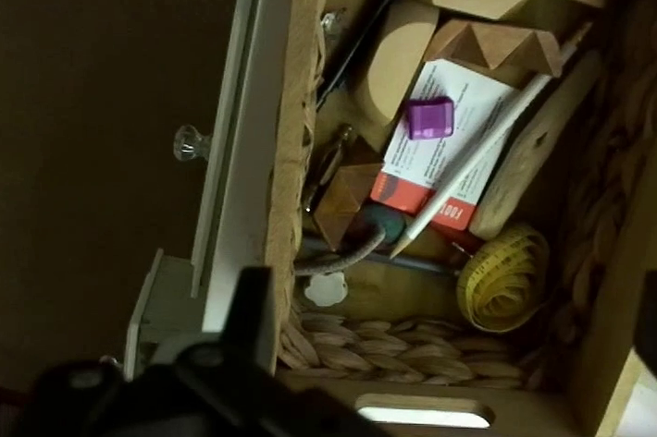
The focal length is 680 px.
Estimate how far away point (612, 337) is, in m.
0.353
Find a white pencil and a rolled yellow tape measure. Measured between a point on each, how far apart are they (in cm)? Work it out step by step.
White pencil: at (468, 164), depth ≈ 39.8 cm
Rolled yellow tape measure: at (500, 284), depth ≈ 42.0 cm
Gap in the image plane ≈ 7.6 cm
Depth gap = 42.0 − 39.8 = 2.2 cm
Total distance = √(gap in the image plane² + depth gap²) = √(7.6² + 2.2²) = 7.9 cm
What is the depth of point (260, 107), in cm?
39.5
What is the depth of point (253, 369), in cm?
11.3
